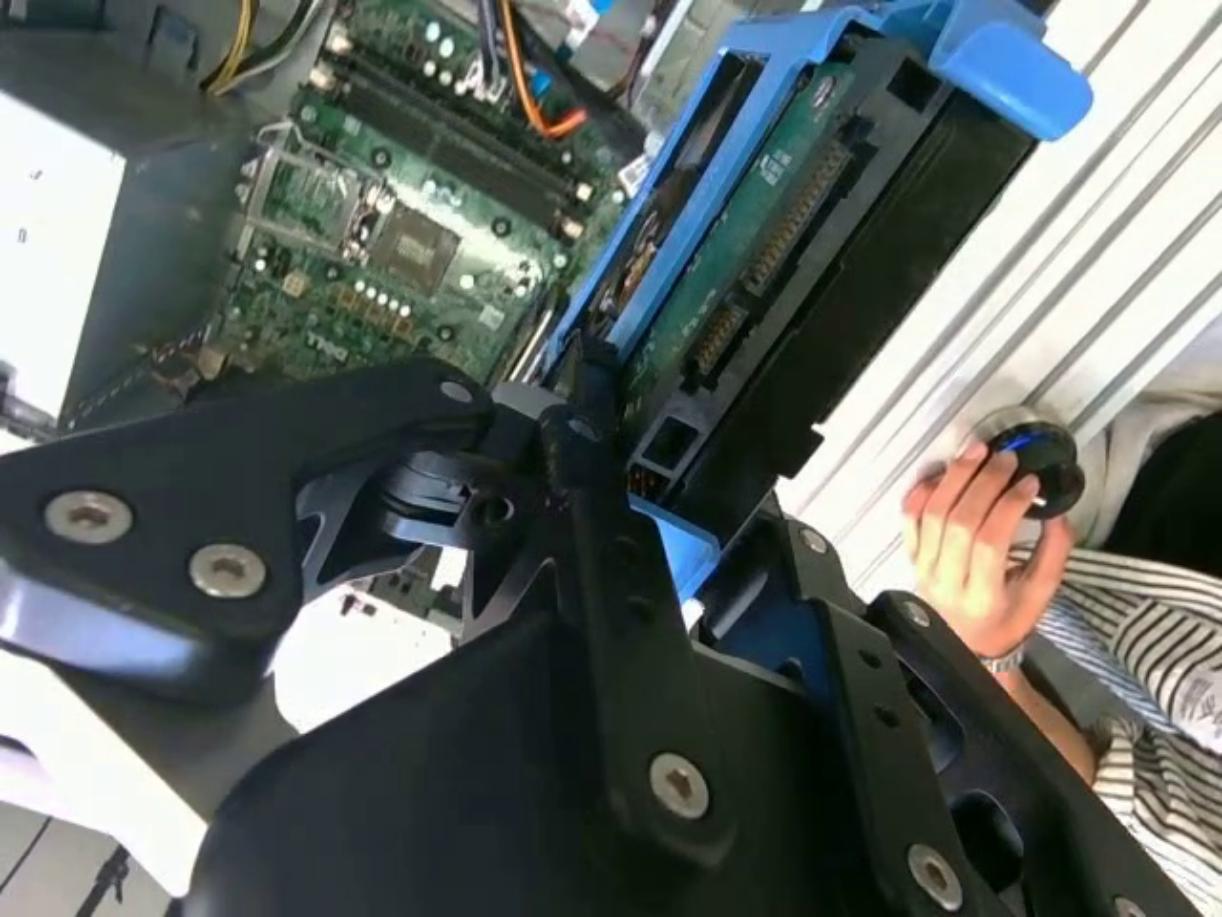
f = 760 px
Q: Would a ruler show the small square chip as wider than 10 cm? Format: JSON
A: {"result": false}
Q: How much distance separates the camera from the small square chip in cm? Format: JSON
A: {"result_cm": 44.2}
